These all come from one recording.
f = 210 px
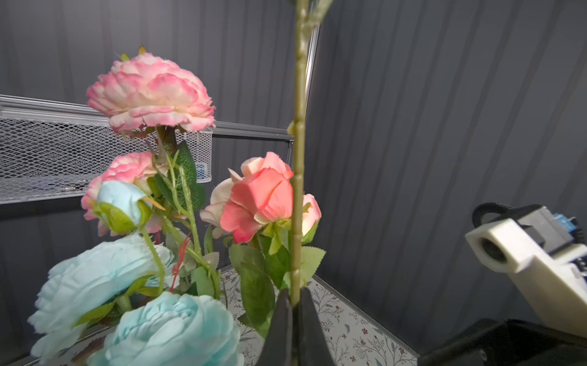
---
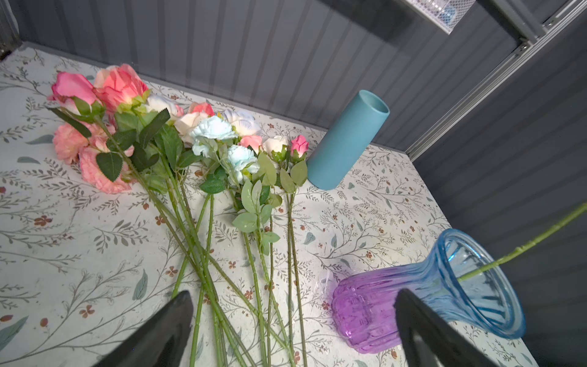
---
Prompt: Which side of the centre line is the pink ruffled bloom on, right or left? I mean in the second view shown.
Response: left

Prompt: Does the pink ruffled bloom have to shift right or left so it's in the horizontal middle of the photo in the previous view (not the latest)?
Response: right

